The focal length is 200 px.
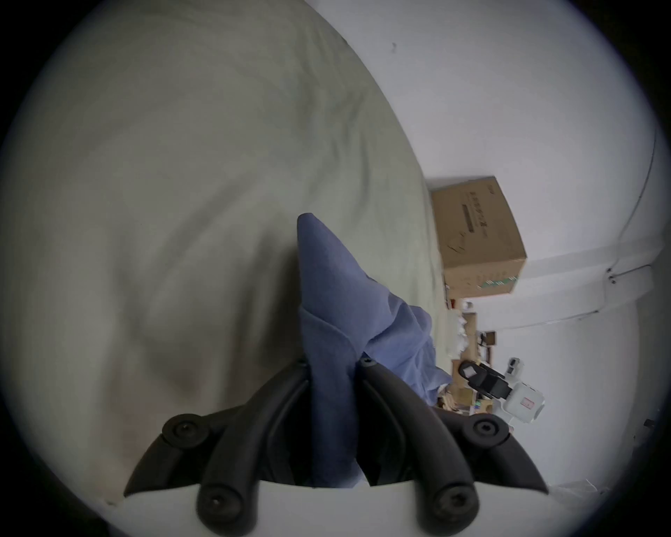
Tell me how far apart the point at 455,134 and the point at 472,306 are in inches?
109.17

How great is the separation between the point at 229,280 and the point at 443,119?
3.871 feet

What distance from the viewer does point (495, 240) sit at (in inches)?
32.82

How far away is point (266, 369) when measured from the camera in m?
0.10

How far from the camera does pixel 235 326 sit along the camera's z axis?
0.09m

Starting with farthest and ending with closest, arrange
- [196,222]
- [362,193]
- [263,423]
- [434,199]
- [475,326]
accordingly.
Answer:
[475,326]
[434,199]
[362,193]
[196,222]
[263,423]

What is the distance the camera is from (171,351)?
0.06m

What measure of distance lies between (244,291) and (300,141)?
14.1cm

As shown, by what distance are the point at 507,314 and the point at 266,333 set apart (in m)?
3.54

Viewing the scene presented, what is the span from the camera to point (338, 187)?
0.648 feet

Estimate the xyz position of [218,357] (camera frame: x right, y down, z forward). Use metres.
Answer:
(-0.057, 0.043, 0.080)

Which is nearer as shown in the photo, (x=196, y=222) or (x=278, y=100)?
(x=196, y=222)

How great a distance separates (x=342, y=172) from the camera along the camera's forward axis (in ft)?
0.69

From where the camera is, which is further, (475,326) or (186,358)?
(475,326)

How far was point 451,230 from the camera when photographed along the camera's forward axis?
40.12 inches

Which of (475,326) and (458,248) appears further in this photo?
(475,326)

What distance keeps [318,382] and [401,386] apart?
35 millimetres

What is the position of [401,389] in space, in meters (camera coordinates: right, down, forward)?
(0.025, 0.046, 0.064)

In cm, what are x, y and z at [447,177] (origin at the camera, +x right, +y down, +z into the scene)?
(72.5, -59.7, 107.9)

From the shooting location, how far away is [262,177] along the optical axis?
11.9 cm

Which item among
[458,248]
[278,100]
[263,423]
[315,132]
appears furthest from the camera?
[458,248]

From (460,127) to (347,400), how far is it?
124.4 centimetres

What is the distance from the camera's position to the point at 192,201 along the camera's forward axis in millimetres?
80
